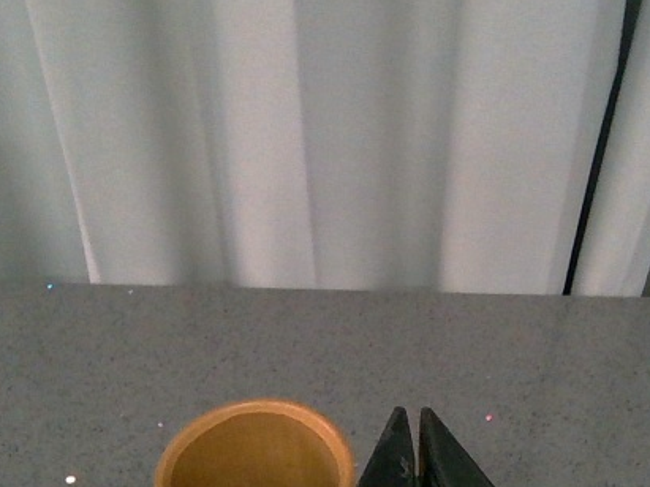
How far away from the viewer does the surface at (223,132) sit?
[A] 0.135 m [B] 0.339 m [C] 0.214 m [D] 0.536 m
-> [D] 0.536 m
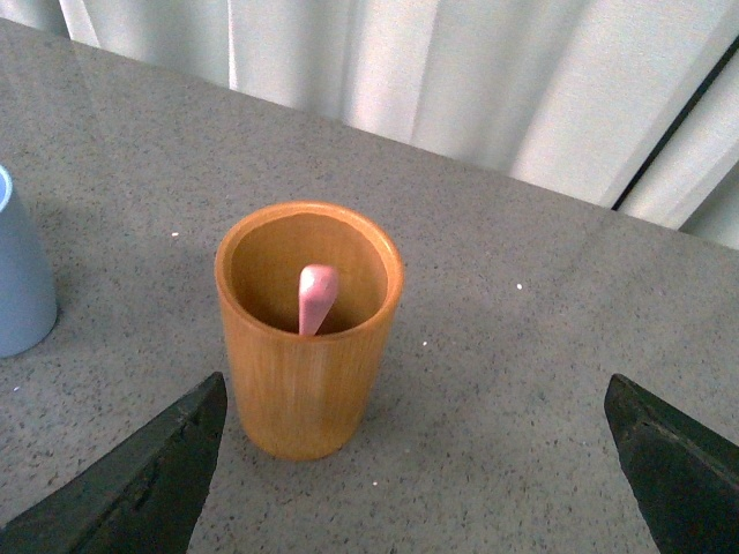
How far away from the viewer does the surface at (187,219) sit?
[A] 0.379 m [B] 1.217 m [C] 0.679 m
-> [A] 0.379 m
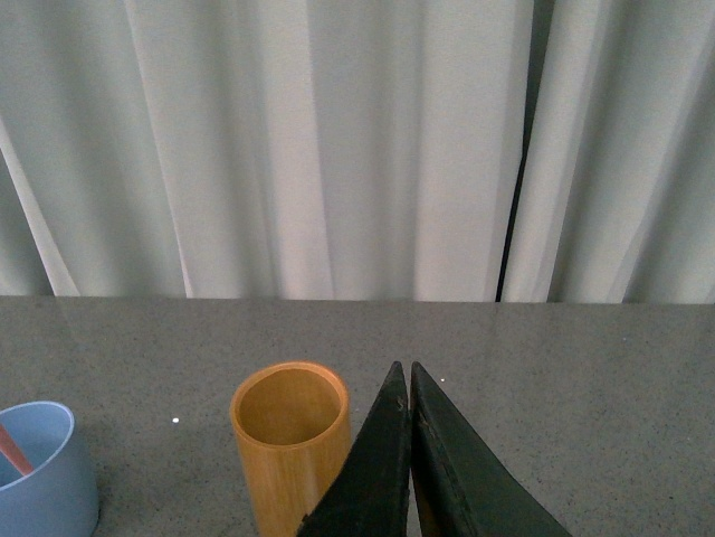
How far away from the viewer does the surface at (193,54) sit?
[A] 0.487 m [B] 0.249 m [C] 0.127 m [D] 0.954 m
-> [A] 0.487 m
